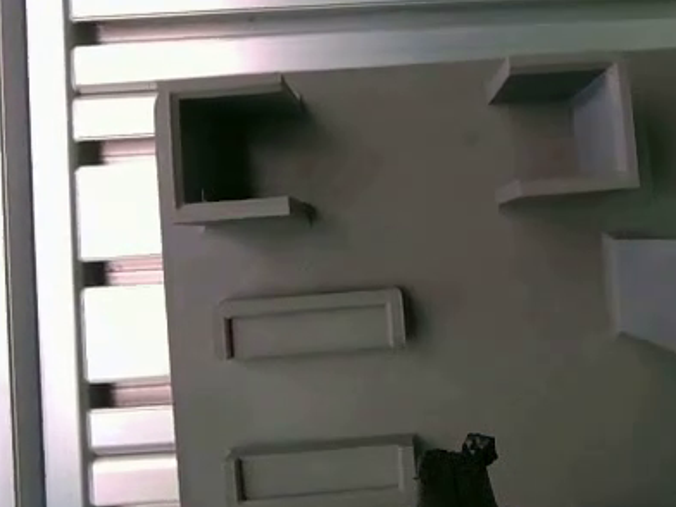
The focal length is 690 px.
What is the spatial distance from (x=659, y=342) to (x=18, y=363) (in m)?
0.199

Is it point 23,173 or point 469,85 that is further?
point 23,173

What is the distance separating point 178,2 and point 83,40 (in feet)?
0.114

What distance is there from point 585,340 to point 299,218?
0.099 m

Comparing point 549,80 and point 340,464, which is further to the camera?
point 340,464

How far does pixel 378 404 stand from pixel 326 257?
49 mm

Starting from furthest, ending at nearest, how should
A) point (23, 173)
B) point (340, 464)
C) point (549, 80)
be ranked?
point (23, 173) > point (340, 464) > point (549, 80)

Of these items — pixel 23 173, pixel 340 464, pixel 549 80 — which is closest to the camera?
pixel 549 80

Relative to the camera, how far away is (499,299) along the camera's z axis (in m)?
0.215

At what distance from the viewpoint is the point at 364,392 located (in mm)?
219

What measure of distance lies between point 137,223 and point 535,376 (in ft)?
0.453

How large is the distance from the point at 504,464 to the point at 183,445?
102mm

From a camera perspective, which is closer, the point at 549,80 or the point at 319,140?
the point at 549,80

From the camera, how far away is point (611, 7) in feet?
0.713

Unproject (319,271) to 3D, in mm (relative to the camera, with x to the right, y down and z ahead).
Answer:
(-5, 6, 219)

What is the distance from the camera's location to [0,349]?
23.4 cm

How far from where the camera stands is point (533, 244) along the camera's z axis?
214 mm

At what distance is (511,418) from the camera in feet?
0.711

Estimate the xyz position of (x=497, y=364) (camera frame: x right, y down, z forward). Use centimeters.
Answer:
(5.1, 3.5, 21.6)

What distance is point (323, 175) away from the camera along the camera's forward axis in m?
0.218

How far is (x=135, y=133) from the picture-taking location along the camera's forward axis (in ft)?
0.755

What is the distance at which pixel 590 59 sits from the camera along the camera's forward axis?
17.4cm

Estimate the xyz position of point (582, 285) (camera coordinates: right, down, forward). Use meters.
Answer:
(0.078, 0.010, 0.214)
